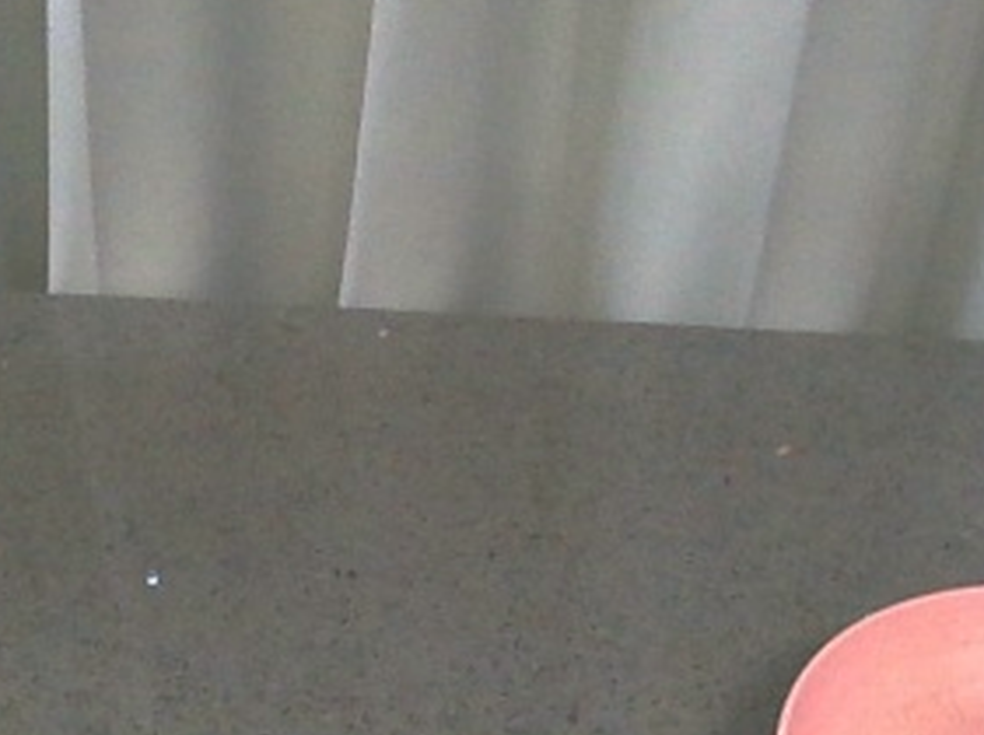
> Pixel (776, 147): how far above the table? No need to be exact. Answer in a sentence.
Relative to the table, the height of pixel (776, 147) is 10 centimeters.
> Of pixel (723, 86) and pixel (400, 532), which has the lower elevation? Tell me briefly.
Of pixel (723, 86) and pixel (400, 532), pixel (400, 532) is lower.
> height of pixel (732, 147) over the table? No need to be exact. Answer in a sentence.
Relative to the table, the height of pixel (732, 147) is 10 centimeters.
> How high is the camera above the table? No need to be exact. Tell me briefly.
The lens's height over the table is 31 centimeters.
